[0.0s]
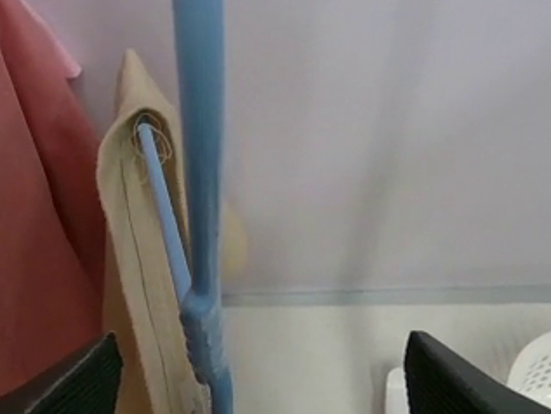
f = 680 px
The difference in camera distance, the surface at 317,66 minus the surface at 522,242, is -18 cm.
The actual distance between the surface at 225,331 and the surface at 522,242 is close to 28 cm.
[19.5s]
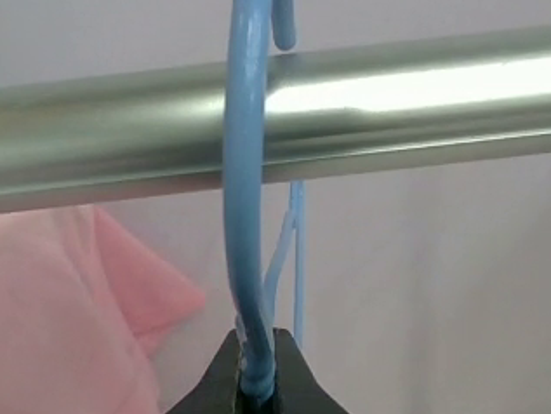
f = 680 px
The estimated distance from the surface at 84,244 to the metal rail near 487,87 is 26 cm.
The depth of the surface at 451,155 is 11 cm.
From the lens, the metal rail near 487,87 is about 10 cm away.
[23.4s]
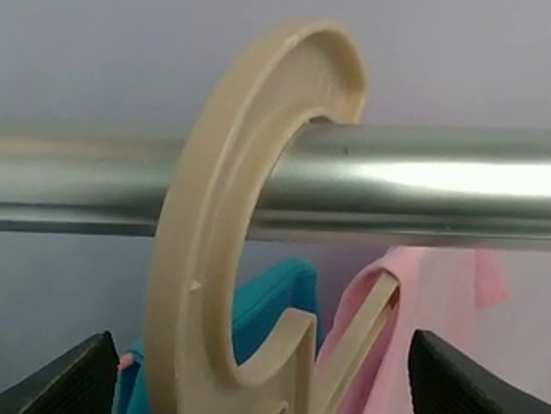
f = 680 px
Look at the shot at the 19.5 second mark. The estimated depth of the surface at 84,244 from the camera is 33 cm.
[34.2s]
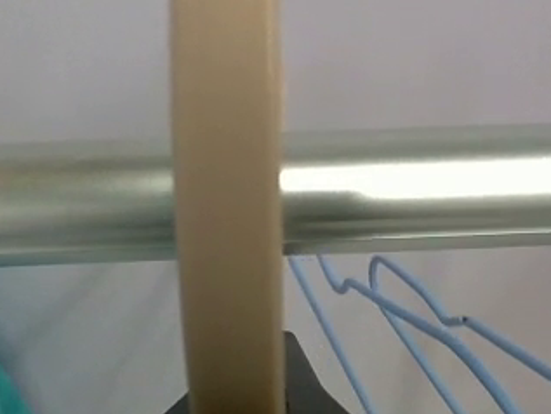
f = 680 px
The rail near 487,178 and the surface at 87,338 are 40 cm apart.
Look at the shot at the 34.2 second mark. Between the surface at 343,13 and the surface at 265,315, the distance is 31 cm.
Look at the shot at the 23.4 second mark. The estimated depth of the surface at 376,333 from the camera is 23 cm.
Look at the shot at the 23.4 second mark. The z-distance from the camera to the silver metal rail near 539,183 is 10 cm.
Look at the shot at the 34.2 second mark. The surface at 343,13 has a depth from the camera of 35 cm.
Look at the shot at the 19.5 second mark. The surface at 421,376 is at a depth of 57 cm.
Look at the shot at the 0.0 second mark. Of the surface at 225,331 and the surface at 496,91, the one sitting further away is the surface at 225,331.
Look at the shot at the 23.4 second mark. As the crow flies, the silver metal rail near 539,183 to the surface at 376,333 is 13 cm.
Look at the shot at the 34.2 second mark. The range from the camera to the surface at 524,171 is 12 cm.
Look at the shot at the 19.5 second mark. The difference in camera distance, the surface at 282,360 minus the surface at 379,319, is -40 cm.
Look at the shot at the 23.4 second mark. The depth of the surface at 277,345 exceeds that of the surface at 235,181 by 4 cm.
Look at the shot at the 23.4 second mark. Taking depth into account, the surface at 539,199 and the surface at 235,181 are 5 cm apart.
